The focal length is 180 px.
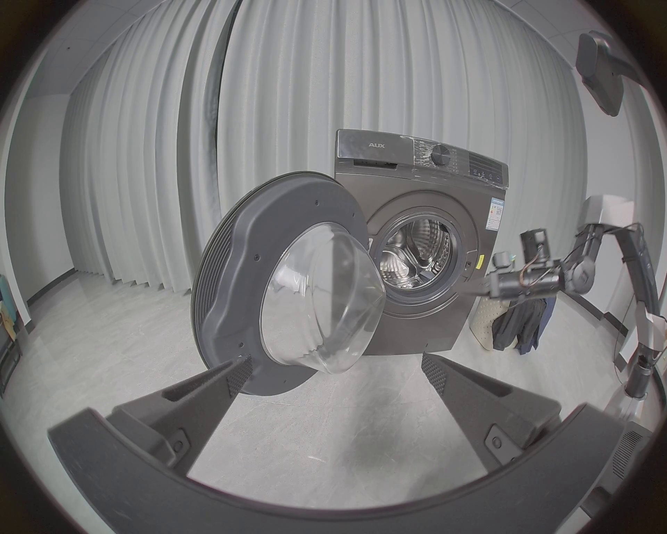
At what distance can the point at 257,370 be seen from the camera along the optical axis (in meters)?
0.250

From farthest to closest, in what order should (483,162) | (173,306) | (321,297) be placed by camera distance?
(173,306) > (483,162) > (321,297)

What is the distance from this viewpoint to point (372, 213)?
50.1 centimetres

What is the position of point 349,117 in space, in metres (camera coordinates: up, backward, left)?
(0.810, -0.807, -0.086)

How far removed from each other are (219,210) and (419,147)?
108.8 centimetres

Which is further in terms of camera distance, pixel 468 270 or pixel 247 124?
pixel 247 124

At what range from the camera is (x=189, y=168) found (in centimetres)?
81.2

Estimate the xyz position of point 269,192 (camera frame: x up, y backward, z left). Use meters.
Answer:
(0.096, -0.216, 0.083)

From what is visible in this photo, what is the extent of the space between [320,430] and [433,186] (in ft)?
2.684

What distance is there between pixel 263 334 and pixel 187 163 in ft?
3.835

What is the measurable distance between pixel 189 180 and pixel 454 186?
51.37 inches

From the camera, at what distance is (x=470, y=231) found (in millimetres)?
508

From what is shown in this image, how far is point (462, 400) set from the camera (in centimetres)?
5.8

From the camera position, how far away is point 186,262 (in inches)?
36.58

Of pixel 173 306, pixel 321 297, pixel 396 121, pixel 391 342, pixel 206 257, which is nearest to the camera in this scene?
pixel 206 257

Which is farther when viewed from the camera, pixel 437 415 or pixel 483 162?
pixel 437 415

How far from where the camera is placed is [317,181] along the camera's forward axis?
26.3 centimetres

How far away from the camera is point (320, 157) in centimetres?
87.0

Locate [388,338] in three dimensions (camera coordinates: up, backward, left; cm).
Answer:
(-29.1, -68.9, -22.2)

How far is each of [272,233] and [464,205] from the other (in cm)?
56.3

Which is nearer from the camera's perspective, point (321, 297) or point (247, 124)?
point (321, 297)

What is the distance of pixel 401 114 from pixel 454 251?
0.790 metres

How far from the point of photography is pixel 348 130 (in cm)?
41.4
